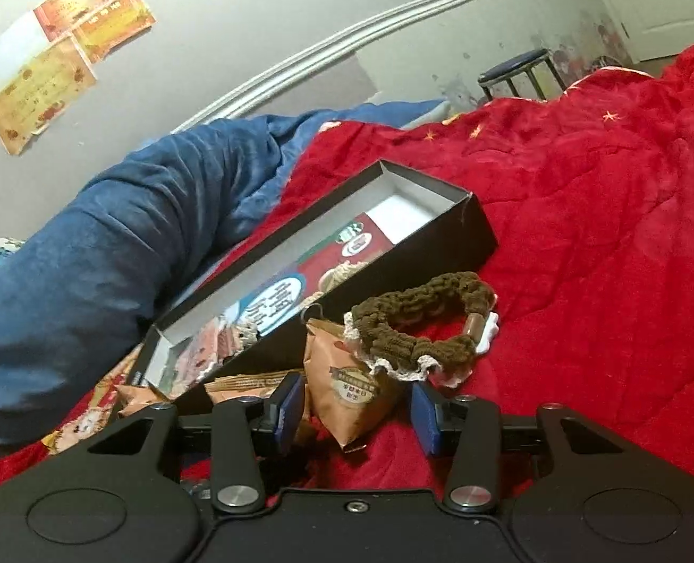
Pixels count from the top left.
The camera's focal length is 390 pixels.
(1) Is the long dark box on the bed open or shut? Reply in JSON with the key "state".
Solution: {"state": "open"}
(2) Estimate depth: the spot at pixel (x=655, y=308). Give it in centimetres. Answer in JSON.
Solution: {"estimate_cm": 11.0}
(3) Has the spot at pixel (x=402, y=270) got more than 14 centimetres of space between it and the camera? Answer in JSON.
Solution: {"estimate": true}
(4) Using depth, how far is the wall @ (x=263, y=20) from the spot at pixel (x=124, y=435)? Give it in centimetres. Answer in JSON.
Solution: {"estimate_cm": 144.4}
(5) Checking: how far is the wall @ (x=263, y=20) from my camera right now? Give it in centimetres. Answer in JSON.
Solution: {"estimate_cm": 114.0}
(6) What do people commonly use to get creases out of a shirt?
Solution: A clothes iron
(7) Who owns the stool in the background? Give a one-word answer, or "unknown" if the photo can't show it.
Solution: Unknown
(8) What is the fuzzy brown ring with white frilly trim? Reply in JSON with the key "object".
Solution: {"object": "hair scrunchie"}
